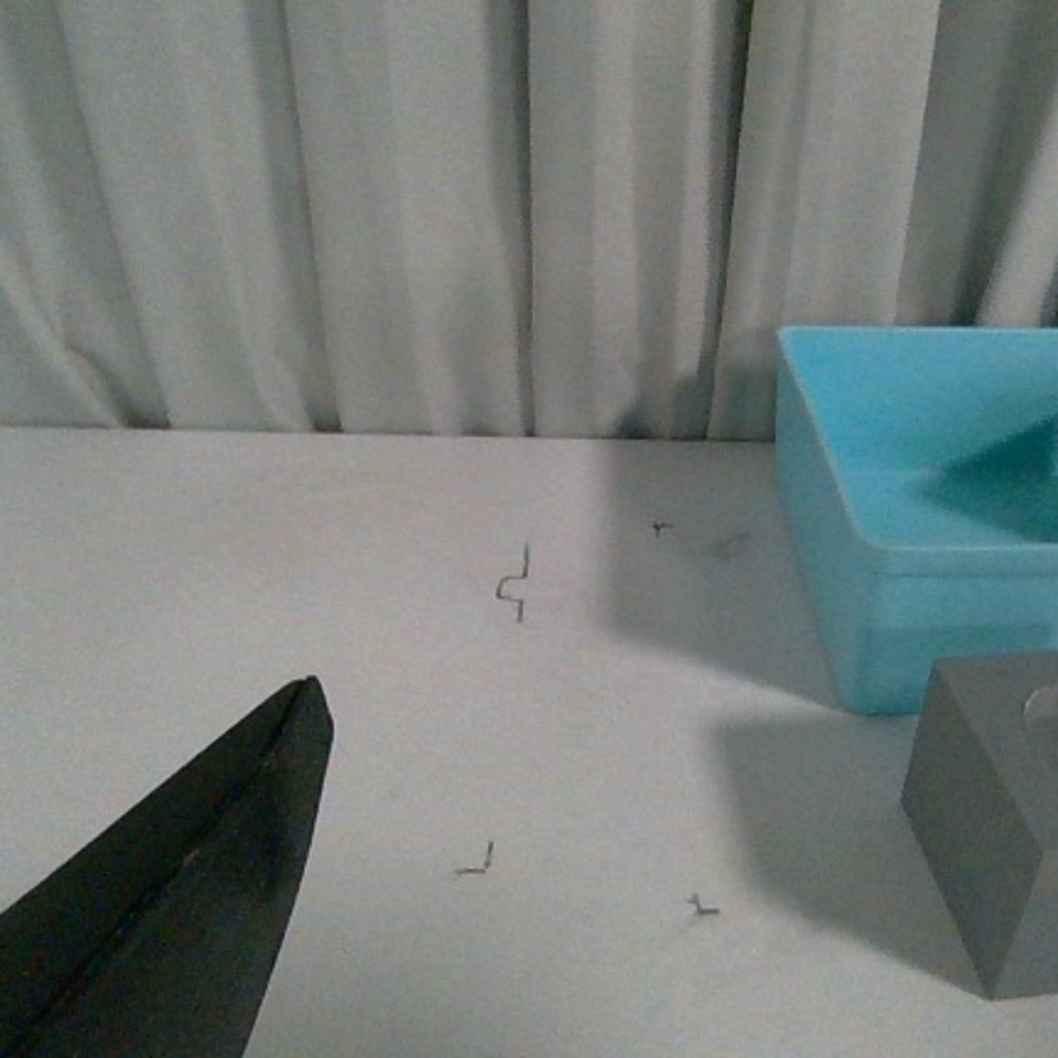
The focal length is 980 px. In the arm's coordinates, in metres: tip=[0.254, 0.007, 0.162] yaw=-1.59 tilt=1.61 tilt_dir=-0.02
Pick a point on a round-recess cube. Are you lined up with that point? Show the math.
Round-recess cube: pixel (1054, 845)
Spot straight below the gripper: below the image
Error right in the image ~ 0.132 m
Error up in the image ~ 0.132 m
Image right, in the arm's axes = (cos(yaw), sin(yaw)) = (cos(-1.59), sin(-1.59)) = (-0.019, -1.000)
Image up, in the arm's axes = (-sin(yaw), cos(yaw)) = (1.000, -0.019)
Move = error right * image right + error up * image up = 0.132 * (-0.019, -1.000) + 0.132 * (1.000, -0.019) = (0.129, -0.135) m
Goal = tip + move = (0.254, 0.007) + (0.129, -0.135) = (0.383, -0.128) m
Length of the move = sqrt(0.129**2 + (-0.135)**2) = 0.187 m
Lined up (within 0.02 m)? 0.187 >= 0.02, so no
